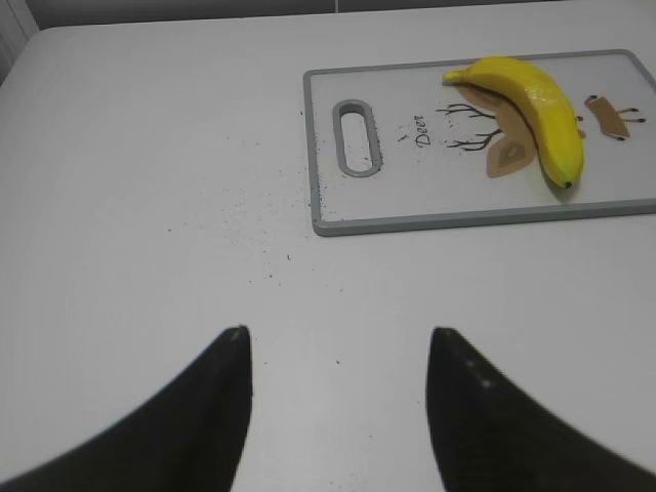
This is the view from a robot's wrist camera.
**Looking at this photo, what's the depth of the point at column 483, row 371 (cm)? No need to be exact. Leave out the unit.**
10

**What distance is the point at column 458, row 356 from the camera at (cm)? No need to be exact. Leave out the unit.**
10

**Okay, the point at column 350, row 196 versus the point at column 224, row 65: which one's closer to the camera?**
point at column 350, row 196

